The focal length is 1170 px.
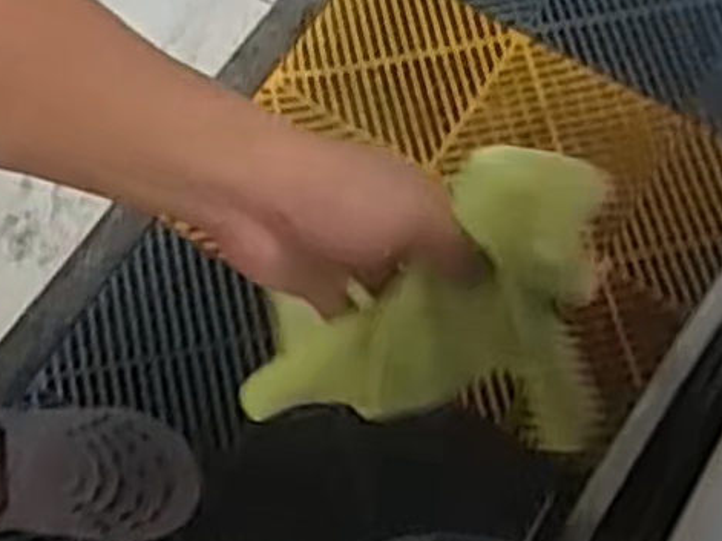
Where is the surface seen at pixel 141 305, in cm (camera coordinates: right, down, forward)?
(-21.2, 3.4, 113.1)

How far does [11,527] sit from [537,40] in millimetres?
717

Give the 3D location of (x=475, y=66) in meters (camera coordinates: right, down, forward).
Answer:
(0.124, -0.219, 1.245)

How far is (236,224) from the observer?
18.81 inches

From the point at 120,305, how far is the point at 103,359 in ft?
0.186

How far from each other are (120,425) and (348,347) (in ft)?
1.718

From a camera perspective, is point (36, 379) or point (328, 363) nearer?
point (328, 363)

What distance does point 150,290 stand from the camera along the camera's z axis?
3.725 ft

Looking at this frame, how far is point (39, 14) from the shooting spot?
0.405 meters

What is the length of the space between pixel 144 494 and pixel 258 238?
22.90 inches

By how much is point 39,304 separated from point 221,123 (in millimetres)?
729

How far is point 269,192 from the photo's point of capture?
47.1 cm

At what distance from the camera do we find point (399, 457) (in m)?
1.011

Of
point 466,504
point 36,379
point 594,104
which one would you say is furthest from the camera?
point 594,104

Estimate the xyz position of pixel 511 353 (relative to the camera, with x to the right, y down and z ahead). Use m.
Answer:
(0.072, 0.040, 0.561)

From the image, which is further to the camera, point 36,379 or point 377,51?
point 377,51

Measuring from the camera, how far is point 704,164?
3.924 ft

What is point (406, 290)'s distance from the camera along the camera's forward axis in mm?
533

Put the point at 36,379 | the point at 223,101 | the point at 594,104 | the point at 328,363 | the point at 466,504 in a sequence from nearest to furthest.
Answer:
the point at 223,101, the point at 328,363, the point at 466,504, the point at 36,379, the point at 594,104

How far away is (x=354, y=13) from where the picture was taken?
126.2 cm

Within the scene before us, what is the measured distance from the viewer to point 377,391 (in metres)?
0.566

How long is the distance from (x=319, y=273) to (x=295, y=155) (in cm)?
5.9
